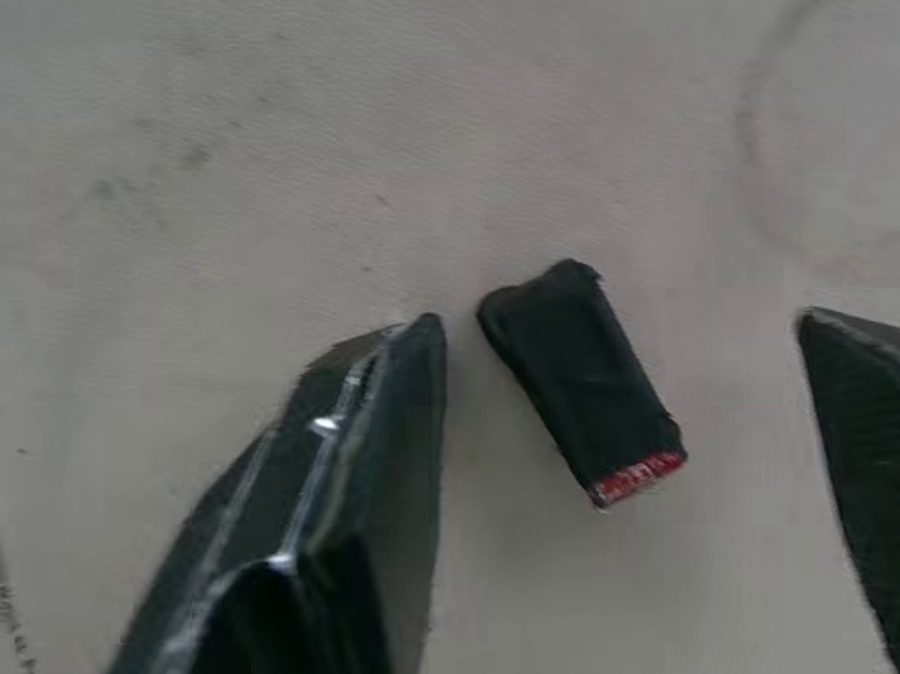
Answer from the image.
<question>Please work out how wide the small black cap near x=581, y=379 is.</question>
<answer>Maybe 1.7 centimetres.</answer>
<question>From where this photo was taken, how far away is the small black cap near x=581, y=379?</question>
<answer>Depth: 10.6 centimetres.</answer>
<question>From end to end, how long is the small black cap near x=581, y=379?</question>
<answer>Somewhere around 3.5 centimetres.</answer>
